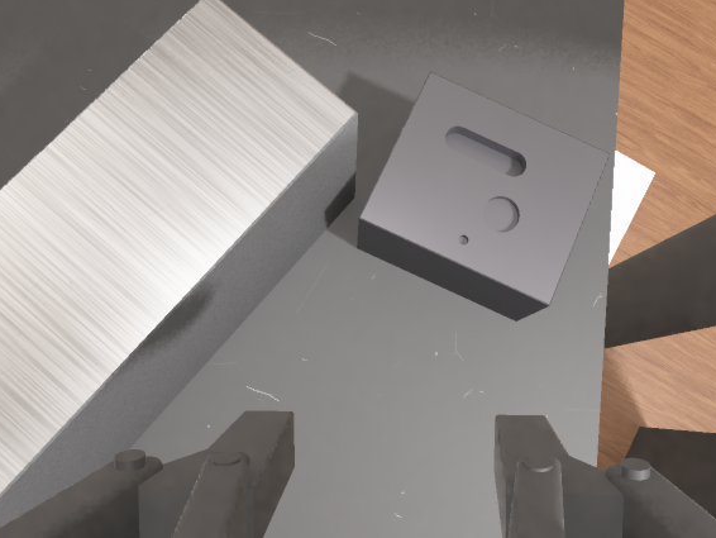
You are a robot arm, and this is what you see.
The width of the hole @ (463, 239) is 0.4 cm.
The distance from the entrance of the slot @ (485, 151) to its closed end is 0.9 cm.
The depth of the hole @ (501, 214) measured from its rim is 0.4 cm.
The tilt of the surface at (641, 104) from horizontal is 0 degrees.
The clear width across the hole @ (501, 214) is 1.6 cm.
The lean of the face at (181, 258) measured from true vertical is 90 degrees.
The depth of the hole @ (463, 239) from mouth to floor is 0.4 cm.
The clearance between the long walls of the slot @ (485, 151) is 1.1 cm.
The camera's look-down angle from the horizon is 81 degrees.
